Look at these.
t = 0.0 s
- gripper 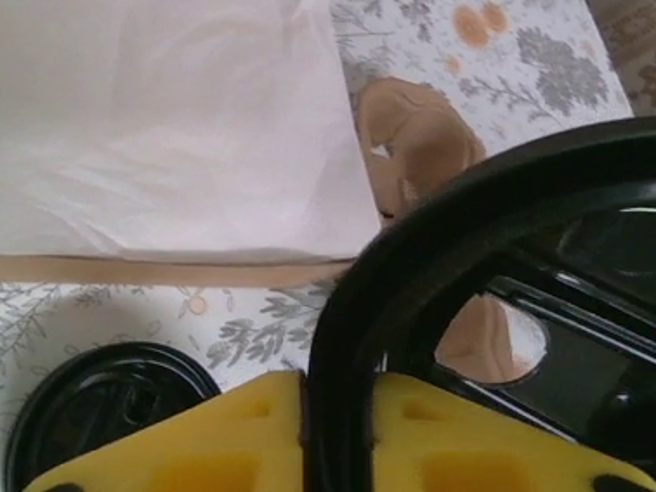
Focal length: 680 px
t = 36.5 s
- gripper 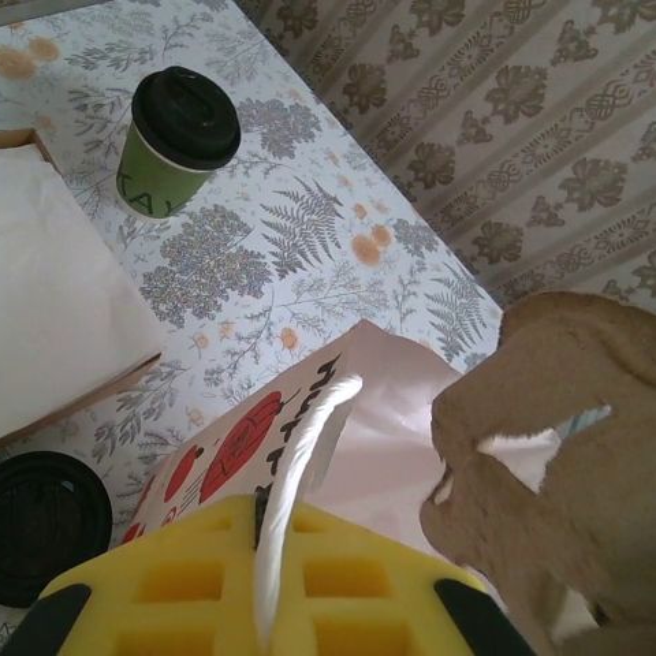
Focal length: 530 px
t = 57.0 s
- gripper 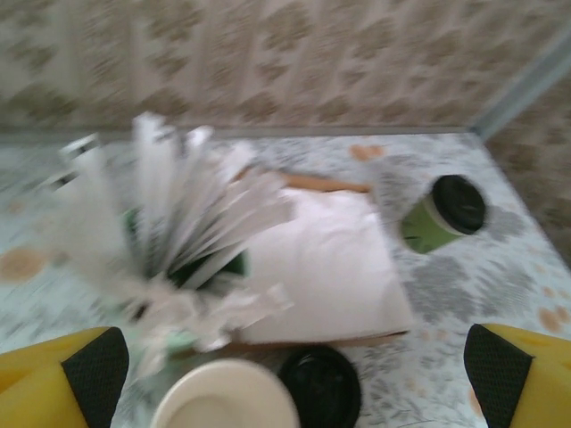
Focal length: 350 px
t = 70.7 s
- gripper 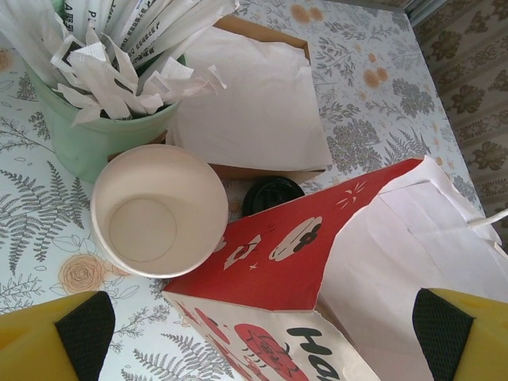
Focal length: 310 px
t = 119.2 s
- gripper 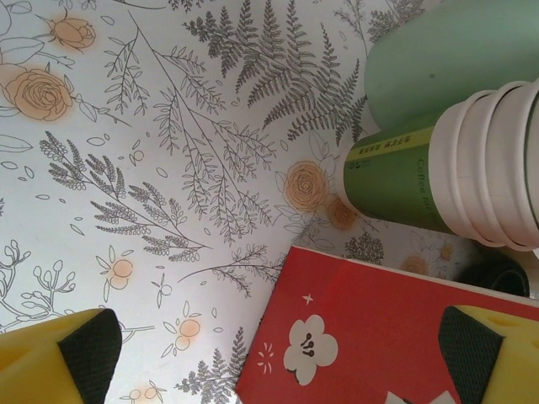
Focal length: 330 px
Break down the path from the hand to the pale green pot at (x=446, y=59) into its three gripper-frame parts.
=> Right by 0.114 m, then up by 0.063 m, then forward by 0.167 m.
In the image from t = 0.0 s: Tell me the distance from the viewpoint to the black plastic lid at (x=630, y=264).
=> 0.099 m.
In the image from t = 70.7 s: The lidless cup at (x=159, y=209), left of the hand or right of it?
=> Left.
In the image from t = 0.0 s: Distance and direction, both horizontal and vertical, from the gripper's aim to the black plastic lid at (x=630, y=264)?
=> Right by 0.043 m, then up by 0.015 m.
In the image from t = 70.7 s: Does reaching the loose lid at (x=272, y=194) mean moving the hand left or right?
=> Right.
